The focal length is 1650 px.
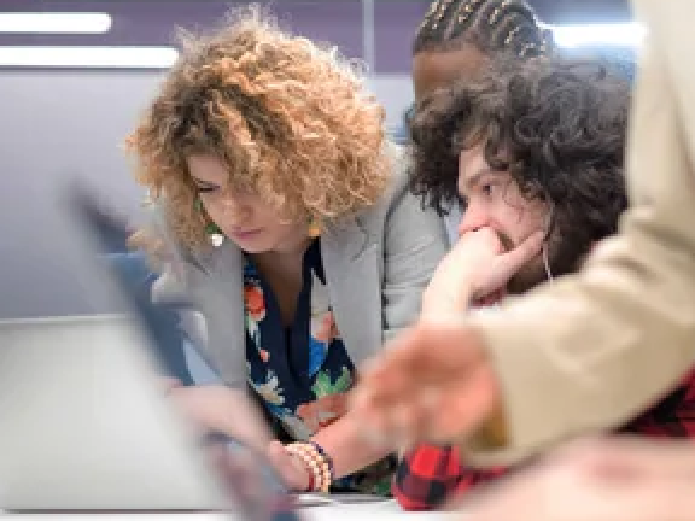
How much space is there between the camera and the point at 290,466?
6.32 ft

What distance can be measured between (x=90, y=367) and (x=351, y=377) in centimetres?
89

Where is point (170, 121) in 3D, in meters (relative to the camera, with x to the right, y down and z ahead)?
(-0.27, -0.22, 2.59)

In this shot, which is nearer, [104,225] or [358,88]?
[104,225]

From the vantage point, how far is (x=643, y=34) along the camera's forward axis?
3.67ft

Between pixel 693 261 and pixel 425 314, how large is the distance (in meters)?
1.18

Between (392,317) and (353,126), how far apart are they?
363mm

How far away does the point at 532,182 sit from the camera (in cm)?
217

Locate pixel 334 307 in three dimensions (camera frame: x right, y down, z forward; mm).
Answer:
(-19, 68, 2390)

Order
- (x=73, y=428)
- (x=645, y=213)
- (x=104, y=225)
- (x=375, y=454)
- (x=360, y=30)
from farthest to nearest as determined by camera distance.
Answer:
(x=360, y=30)
(x=375, y=454)
(x=73, y=428)
(x=645, y=213)
(x=104, y=225)

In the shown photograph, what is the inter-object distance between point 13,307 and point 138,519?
408 cm

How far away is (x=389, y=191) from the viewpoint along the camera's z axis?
8.40 ft

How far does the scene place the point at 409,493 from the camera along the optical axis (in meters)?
1.73

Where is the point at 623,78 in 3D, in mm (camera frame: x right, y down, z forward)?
(385, -254, 2279)

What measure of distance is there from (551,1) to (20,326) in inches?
160

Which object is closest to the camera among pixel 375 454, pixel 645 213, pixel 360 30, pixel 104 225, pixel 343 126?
pixel 104 225

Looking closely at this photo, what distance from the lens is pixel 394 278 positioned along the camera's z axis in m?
2.46

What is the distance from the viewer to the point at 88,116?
209 inches

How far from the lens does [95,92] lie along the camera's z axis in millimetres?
5290

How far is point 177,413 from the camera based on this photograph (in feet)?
3.11

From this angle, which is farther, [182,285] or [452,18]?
[452,18]

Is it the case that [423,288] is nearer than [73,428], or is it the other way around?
[73,428]

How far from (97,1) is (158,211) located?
293 centimetres
